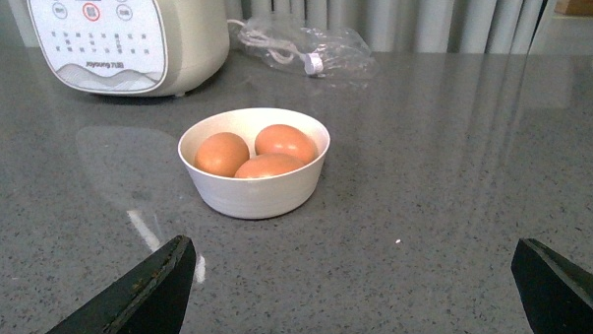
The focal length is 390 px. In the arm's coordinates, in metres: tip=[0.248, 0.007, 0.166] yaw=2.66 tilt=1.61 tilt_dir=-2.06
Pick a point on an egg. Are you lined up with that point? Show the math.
Egg: at (278, 138)
Going straight down, the gripper lands: below the image
Error right in the image ~ -0.040 m
Error up in the image ~ 0.219 m
Image right, in the arm's axes = (cos(yaw), sin(yaw)) = (cos(2.66), sin(2.66)) = (-0.886, 0.463)
Image up, in the arm's axes = (-sin(yaw), cos(yaw)) = (-0.463, -0.886)
Move = error right * image right + error up * image up = -0.040 * (-0.886, 0.463) + 0.219 * (-0.463, -0.886) = (-0.066, -0.213) m
Goal = tip + move = (0.248, 0.007) + (-0.066, -0.213) = (0.182, -0.206) m
Length of the move = sqrt((-0.066)**2 + (-0.213)**2) = 0.223 m
Lined up (within 0.02 m)? 0.223 >= 0.02, so no
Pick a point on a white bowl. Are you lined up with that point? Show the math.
White bowl: at (252, 199)
Going straight down, the gripper lands: below the image
Error right in the image ~ -0.055 m
Error up in the image ~ 0.153 m
Image right, in the arm's axes = (cos(yaw), sin(yaw)) = (cos(2.66), sin(2.66)) = (-0.886, 0.463)
Image up, in the arm's axes = (-sin(yaw), cos(yaw)) = (-0.463, -0.886)
Move = error right * image right + error up * image up = -0.055 * (-0.886, 0.463) + 0.153 * (-0.463, -0.886) = (-0.022, -0.161) m
Goal = tip + move = (0.248, 0.007) + (-0.022, -0.161) = (0.226, -0.154) m
Length of the move = sqrt((-0.022)**2 + (-0.161)**2) = 0.162 m
Lined up (within 0.02 m)? 0.162 >= 0.02, so no
